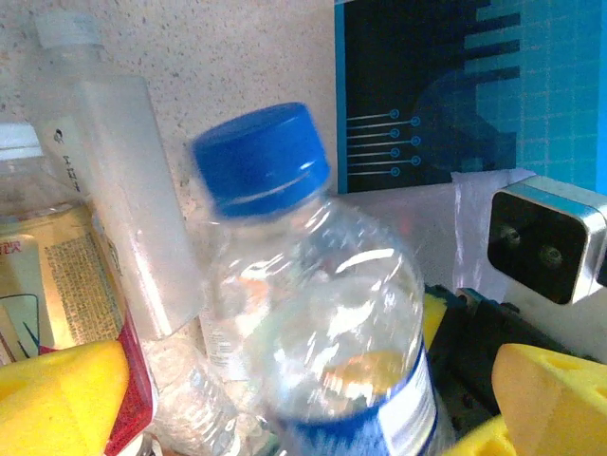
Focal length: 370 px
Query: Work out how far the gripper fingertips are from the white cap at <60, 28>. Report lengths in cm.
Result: 22.7 centimetres
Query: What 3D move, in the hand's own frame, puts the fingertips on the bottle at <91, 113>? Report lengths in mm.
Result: 122 millimetres left, 37 millimetres up, 141 millimetres forward
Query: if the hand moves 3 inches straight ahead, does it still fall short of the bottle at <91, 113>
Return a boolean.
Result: true
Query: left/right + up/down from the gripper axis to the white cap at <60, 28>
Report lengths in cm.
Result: 13.9 centimetres left, 7.9 centimetres up
